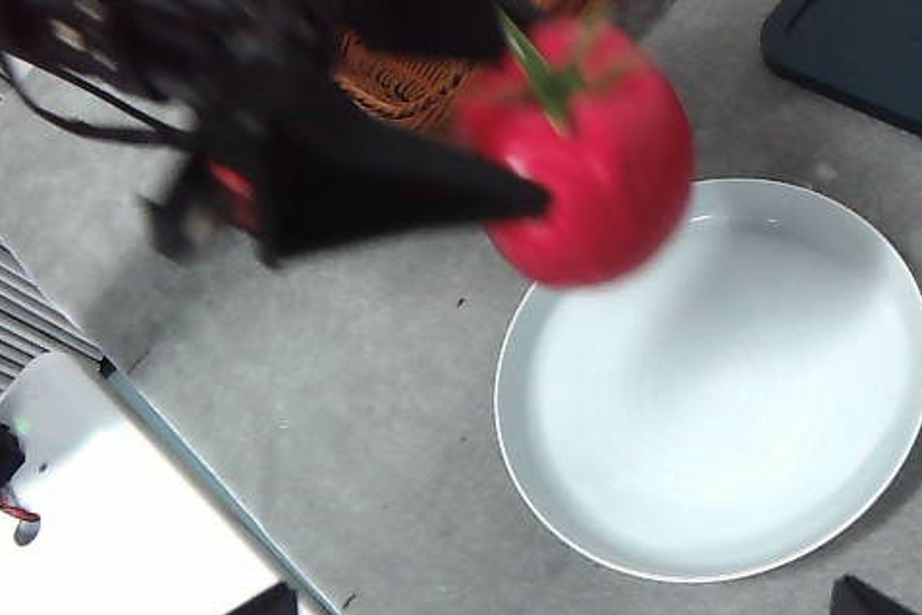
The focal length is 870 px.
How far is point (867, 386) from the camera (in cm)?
35.3
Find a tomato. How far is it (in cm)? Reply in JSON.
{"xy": [589, 151], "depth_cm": 23.2}
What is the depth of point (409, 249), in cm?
47.8
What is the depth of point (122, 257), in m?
0.568
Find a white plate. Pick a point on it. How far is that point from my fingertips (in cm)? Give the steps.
Where the fingertips would meet: at (571, 607), depth ≈ 12.3 cm
White plate: at (801, 498), depth ≈ 34.5 cm
Forward = object depth − fingertip depth = 34.5 − 12.3 = 22.2 cm
Right of the fingertips ≈ 9.3 cm
Down from the fingertips ≈ 1.0 cm
Straight-line distance = √(forward² + right² + down²) = √(22.2² + 9.3² + 1.0²) = 24.1 cm
